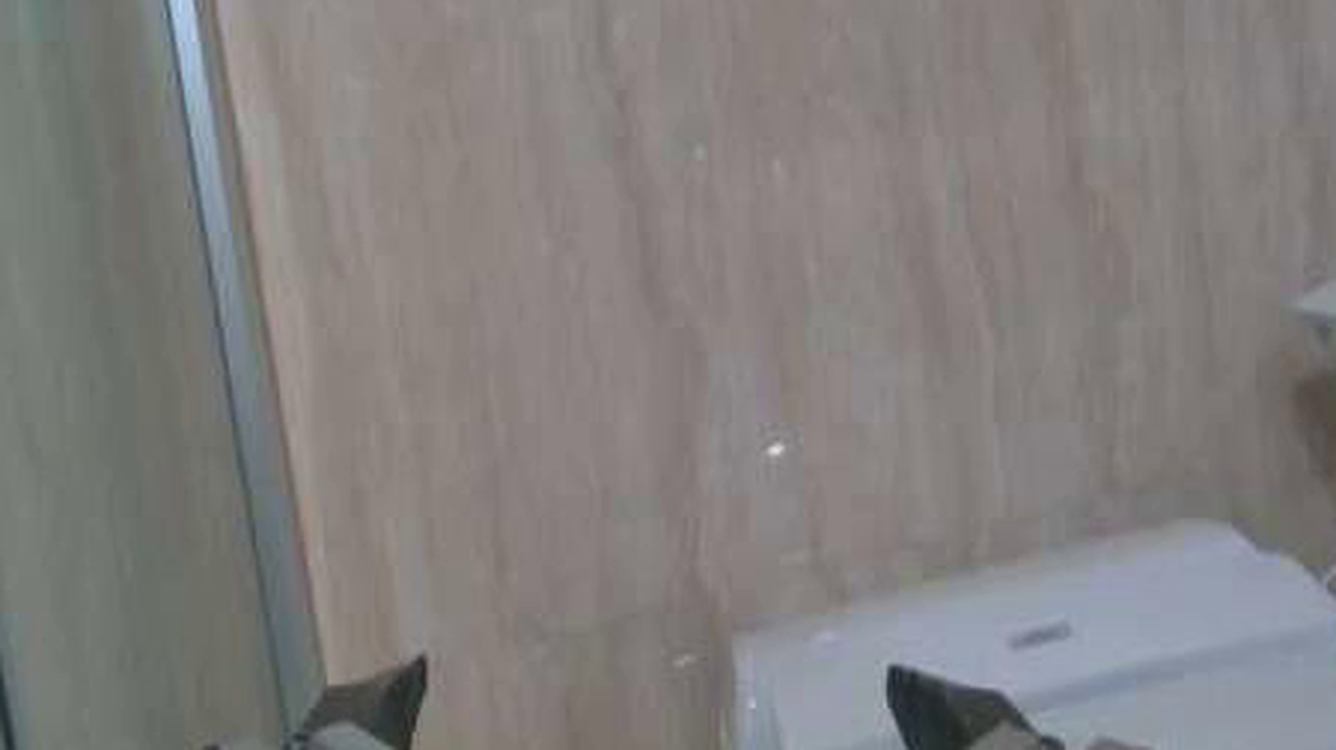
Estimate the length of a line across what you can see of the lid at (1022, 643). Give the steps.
Physical size: about 39.5 cm
Opposite edges: (731, 720), (1303, 569)
Size in pixels = sqrt((1303 - 731)^2 + (720 - 569)^2) = 592 px
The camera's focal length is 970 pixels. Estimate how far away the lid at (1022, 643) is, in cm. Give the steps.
Depth = focal length * physical size / size in pixels = 970 * 39.5 / 592 = 64.7 cm
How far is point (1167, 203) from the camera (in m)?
0.855
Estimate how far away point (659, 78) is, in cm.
85.1
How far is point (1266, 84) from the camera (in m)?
0.846
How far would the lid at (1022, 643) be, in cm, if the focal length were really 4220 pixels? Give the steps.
Depth = focal length * physical size / size in pixels = 4220 * 39.5 / 592 = 281.6 cm
